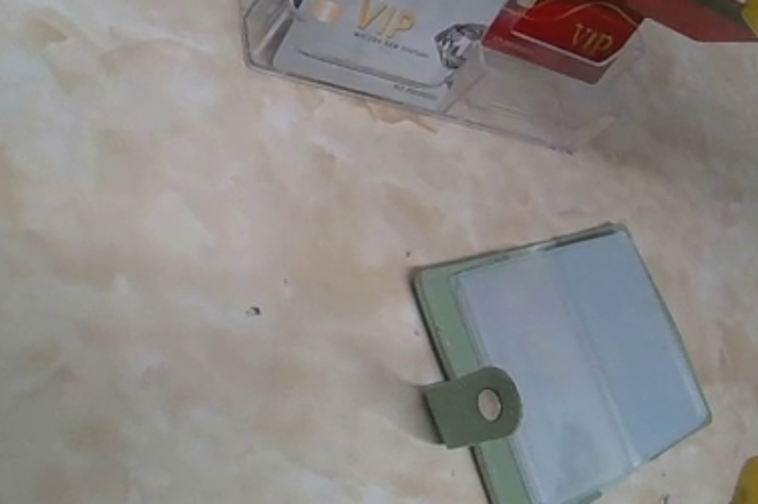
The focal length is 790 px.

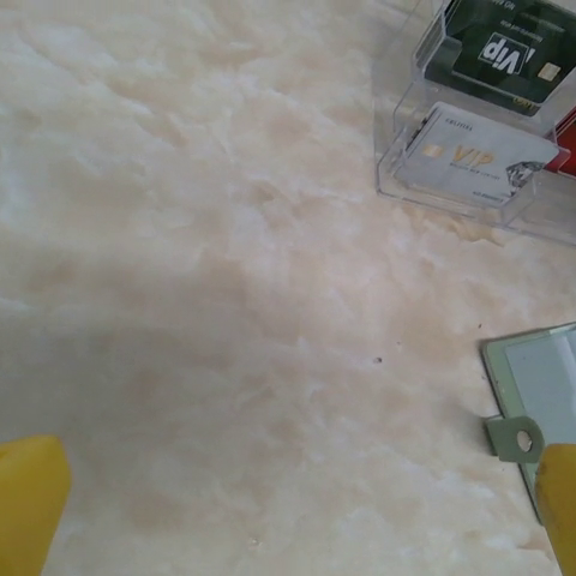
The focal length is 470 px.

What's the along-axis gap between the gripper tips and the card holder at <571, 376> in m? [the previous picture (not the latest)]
0.190
